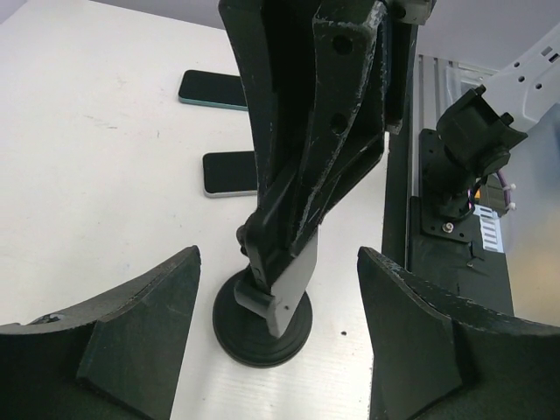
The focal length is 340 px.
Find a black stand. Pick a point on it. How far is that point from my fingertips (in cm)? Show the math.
Where the fingertips would meet: pixel (278, 254), depth ≈ 14.9 cm
Black stand: pixel (241, 332), depth ≈ 36.8 cm
Forward = object depth − fingertip depth = 36.8 − 14.9 = 21.9 cm
Right of the fingertips ≈ -4.1 cm
Down from the fingertips ≈ 10.8 cm
Distance = √(forward² + right² + down²) = √(21.9² + (-4.1)² + 10.8²) = 24.8 cm
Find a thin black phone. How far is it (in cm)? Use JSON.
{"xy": [203, 87], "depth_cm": 55.2}
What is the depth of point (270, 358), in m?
0.362
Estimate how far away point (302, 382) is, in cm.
36.2
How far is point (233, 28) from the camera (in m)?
0.137
